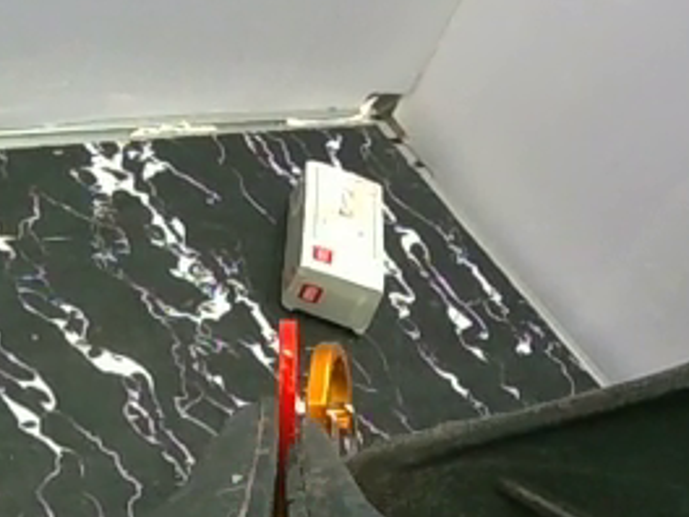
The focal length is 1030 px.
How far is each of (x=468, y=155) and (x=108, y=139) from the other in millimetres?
302

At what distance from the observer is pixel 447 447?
173mm

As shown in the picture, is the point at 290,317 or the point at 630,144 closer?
the point at 290,317

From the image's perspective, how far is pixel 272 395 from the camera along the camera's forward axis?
0.56 meters

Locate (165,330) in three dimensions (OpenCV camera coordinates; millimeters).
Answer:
(-99, 40, 561)

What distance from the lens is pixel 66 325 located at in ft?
1.75

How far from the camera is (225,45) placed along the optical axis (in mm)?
719

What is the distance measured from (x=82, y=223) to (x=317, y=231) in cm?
14.0

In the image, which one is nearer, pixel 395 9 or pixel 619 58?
pixel 619 58

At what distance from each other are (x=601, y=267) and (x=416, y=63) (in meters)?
0.24

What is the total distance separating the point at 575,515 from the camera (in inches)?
6.48

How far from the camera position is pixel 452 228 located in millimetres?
754

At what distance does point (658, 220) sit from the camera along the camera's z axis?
0.70m

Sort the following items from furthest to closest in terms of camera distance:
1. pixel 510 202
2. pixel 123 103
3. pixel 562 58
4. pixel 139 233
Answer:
pixel 510 202, pixel 562 58, pixel 123 103, pixel 139 233

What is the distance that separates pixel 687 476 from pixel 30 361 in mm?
405

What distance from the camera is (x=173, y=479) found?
0.49 m

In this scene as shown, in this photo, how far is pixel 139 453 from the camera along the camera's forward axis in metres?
0.49

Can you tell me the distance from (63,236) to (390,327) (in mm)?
205

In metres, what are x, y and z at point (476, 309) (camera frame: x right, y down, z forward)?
(0.088, 0.035, 0.692)

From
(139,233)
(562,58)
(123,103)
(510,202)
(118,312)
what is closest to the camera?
(118,312)

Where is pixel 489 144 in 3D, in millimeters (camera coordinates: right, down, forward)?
(112, -88, 814)

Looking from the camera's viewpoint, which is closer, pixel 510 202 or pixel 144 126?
pixel 144 126

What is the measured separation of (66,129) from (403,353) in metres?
0.26
